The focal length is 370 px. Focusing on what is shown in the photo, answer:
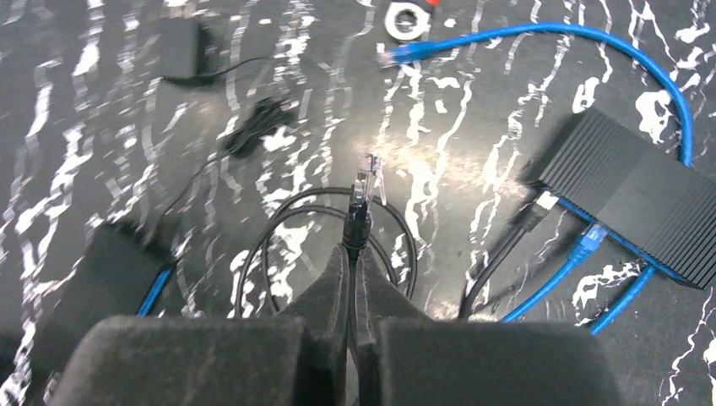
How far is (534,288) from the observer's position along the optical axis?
0.981 ft

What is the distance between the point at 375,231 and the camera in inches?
12.21

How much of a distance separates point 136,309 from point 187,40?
228 millimetres

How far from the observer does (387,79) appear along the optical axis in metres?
0.30

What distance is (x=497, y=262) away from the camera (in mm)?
289

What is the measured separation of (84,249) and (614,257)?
46.5cm

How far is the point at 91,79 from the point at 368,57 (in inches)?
10.00

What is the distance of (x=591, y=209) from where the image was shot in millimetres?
264

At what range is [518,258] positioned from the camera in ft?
0.98

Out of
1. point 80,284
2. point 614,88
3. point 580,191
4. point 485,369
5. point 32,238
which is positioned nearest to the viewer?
point 485,369

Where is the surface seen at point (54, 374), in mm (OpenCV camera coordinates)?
(-291, 160, 347)

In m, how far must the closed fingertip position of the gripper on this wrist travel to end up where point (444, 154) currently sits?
0.18

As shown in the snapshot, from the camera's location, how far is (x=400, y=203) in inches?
12.10

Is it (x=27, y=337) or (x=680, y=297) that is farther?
(x=27, y=337)

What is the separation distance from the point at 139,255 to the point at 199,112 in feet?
0.43

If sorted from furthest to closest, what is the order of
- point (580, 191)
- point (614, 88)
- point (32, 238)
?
point (32, 238), point (614, 88), point (580, 191)

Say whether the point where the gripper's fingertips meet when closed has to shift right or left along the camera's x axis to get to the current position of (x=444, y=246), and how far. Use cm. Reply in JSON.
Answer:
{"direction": "right", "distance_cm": 7.3}

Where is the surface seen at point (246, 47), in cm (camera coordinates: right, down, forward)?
(-9.7, -13.8, 31.5)

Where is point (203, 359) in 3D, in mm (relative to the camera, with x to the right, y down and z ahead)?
(-13, 13, 32)

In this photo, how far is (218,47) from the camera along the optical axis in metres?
0.32

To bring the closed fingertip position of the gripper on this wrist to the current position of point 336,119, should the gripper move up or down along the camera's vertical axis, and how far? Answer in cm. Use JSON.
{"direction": "up", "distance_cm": 9.3}

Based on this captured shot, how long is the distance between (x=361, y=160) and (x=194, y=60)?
16.0 cm

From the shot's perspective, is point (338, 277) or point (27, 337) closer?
point (338, 277)

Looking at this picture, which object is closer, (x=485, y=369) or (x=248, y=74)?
(x=485, y=369)

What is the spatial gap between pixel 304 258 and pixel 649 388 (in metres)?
0.30

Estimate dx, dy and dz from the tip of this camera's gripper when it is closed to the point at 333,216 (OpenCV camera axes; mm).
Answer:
(-20, -11, 164)

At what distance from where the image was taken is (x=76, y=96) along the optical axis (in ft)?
1.09
